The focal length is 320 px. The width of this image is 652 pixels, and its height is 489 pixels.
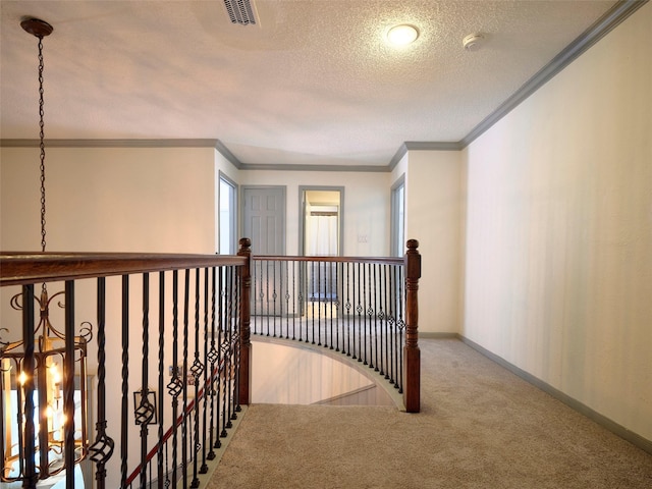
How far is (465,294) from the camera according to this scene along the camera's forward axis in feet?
13.4

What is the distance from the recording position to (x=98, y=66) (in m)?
2.56

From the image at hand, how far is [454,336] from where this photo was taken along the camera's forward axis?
4.25m

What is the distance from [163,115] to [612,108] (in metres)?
3.93

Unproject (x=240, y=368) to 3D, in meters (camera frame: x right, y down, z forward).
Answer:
(-0.59, 0.86, 2.21)

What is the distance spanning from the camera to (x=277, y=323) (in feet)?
16.5

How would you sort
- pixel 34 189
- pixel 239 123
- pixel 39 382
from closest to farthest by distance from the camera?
pixel 39 382 → pixel 239 123 → pixel 34 189

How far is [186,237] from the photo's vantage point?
14.3ft

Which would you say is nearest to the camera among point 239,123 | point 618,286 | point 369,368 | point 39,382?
point 39,382

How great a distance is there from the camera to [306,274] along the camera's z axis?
523cm

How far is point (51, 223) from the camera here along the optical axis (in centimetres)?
438

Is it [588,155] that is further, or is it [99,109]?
[99,109]

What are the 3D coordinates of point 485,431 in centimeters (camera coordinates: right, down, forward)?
(99, 116, 199)

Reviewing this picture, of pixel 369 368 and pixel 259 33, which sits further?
pixel 369 368

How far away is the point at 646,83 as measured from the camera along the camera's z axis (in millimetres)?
1783

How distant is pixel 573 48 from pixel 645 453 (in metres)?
2.59

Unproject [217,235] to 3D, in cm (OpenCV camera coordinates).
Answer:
(-151, -12, 443)

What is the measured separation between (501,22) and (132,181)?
14.6 feet

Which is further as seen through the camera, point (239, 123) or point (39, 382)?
point (239, 123)

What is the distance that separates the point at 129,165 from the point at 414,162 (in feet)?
12.7

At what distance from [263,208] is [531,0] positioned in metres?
4.33

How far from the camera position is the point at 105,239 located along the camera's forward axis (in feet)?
14.3

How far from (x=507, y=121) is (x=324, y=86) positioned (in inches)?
72.5
